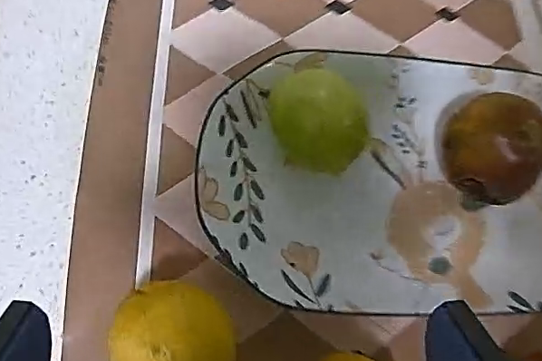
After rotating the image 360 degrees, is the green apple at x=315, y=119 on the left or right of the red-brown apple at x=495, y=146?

left

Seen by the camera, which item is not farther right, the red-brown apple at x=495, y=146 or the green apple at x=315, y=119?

the green apple

